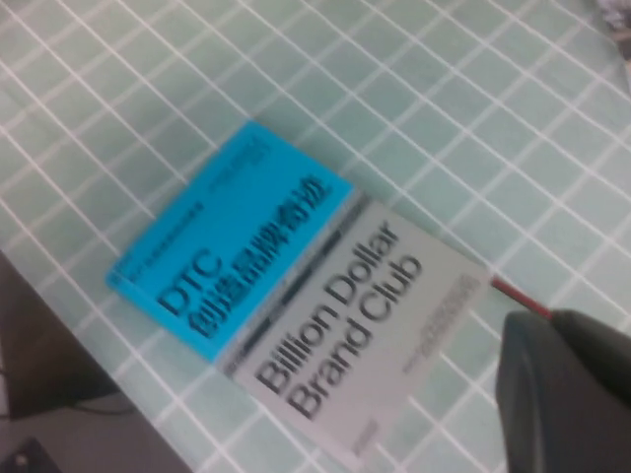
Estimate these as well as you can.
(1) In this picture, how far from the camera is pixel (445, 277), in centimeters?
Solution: 43.4
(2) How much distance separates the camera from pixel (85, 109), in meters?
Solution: 0.523
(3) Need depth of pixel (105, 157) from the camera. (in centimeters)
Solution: 50.5
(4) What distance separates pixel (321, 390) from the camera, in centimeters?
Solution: 40.8
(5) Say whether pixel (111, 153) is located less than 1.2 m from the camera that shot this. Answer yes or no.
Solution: yes
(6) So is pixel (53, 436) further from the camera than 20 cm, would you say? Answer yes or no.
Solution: yes
